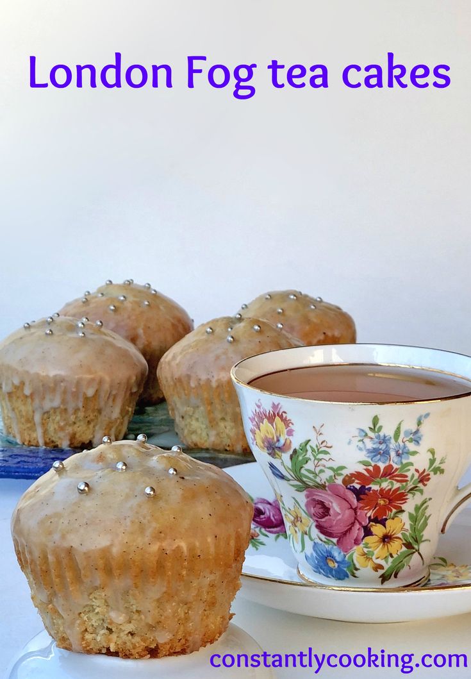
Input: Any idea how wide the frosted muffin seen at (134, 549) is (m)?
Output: 0.068 meters.
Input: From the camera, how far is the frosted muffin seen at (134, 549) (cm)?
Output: 45.4 centimeters.
